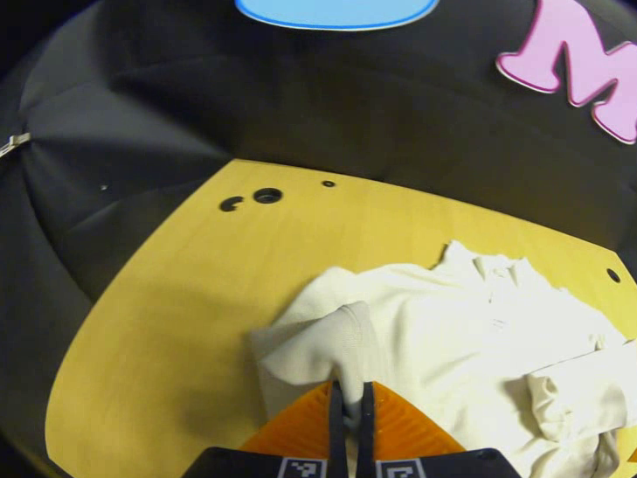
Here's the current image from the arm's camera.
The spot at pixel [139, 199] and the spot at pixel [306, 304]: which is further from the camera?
spot at pixel [139, 199]
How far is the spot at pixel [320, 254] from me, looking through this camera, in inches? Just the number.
15.7
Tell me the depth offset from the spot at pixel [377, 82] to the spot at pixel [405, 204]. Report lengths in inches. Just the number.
6.3
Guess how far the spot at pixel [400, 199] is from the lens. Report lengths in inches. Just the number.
21.2
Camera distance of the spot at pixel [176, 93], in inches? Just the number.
16.3
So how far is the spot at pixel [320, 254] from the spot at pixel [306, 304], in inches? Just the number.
4.2
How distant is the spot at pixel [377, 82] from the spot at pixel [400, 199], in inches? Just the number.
10.5
